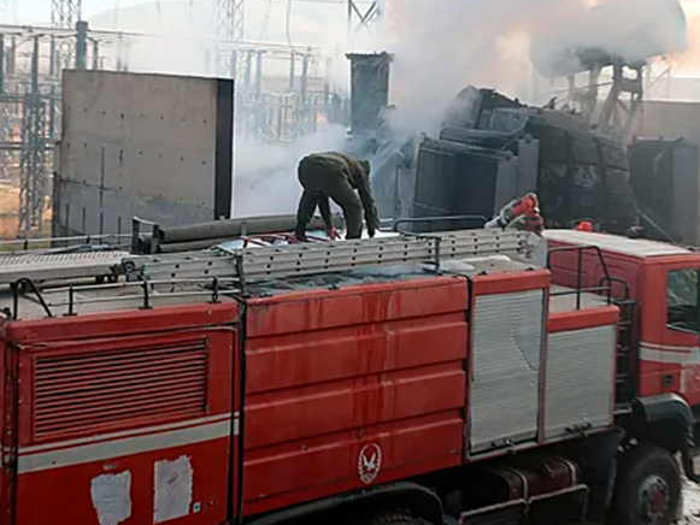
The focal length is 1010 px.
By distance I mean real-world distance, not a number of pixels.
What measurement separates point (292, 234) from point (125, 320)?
3367mm

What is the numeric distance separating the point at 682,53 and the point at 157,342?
2225 cm

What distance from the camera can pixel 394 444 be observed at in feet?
22.0

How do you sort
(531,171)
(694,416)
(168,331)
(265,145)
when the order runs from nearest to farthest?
1. (168,331)
2. (694,416)
3. (531,171)
4. (265,145)

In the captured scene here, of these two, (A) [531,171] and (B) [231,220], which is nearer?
(B) [231,220]

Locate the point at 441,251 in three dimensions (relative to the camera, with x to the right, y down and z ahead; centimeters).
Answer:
(67, -8, 741)

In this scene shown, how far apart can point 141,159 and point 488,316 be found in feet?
20.6

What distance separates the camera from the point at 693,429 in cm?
921

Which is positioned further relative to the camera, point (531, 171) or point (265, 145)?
point (265, 145)

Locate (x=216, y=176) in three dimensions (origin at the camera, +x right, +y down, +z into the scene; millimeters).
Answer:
(-1412, -909, 10589)

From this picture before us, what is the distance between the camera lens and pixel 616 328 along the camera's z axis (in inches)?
323

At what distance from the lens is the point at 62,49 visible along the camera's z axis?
46082mm

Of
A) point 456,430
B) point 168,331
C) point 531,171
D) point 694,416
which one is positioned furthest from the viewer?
point 531,171

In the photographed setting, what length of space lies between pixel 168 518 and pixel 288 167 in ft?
58.1

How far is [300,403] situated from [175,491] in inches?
38.3

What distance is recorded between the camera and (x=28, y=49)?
6038 centimetres

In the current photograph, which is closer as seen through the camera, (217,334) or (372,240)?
(217,334)

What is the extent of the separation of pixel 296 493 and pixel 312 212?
275cm

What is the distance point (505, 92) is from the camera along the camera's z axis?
2487 centimetres

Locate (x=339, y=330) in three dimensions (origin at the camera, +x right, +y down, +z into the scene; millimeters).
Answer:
(-69, 429, 6368)

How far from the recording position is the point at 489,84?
24.4 meters

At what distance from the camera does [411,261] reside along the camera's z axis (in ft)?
23.7

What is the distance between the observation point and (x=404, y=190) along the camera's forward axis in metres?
20.5
